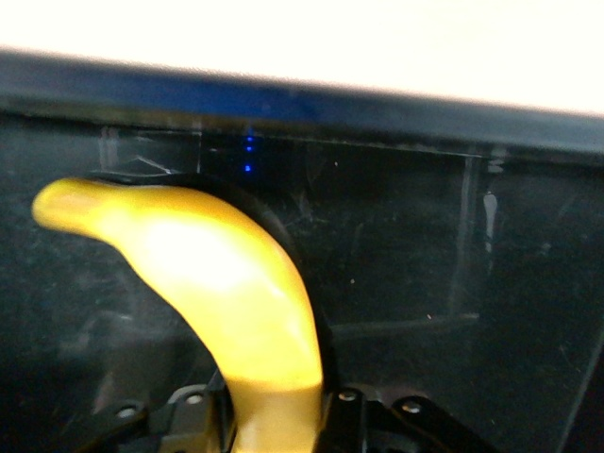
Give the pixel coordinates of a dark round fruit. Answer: No dark round fruit in this image
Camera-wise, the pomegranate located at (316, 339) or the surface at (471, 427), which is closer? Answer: Not in this picture
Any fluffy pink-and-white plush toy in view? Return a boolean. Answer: False
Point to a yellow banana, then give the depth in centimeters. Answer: (226, 283), 10.7 cm
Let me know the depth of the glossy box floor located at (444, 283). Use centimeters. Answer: 16.0
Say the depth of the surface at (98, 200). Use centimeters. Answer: 11.2
